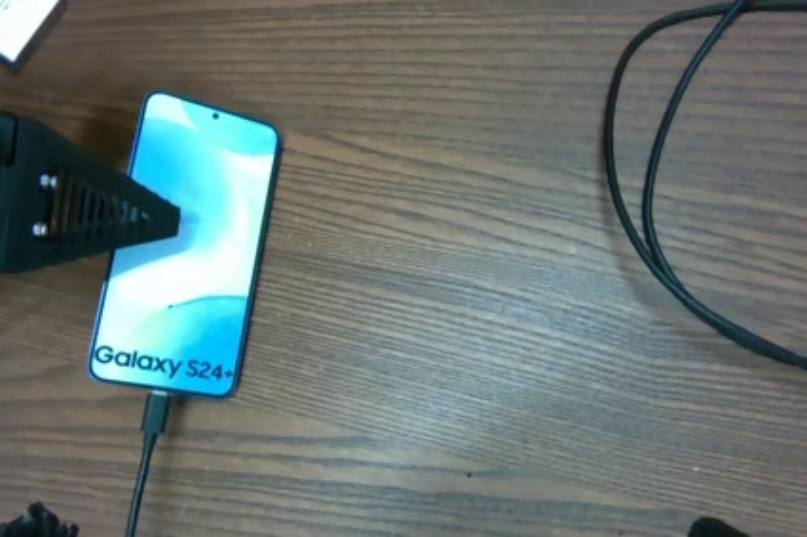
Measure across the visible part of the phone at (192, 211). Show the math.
Actual size: about 15.8 cm
Edges: (160, 387), (212, 108)
Apparent size = sqrt((212 - 160)^2 + (387 - 108)^2) = 284 px
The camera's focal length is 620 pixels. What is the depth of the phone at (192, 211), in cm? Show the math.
Depth = focal length * actual size / apparent size = 620 * 15.8 / 284 = 34.5 cm
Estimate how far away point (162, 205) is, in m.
0.30
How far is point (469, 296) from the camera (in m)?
0.33
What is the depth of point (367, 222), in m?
0.34
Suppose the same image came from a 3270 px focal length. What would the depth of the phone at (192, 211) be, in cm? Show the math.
Depth = focal length * actual size / apparent size = 3270 * 15.8 / 284 = 181.9 cm
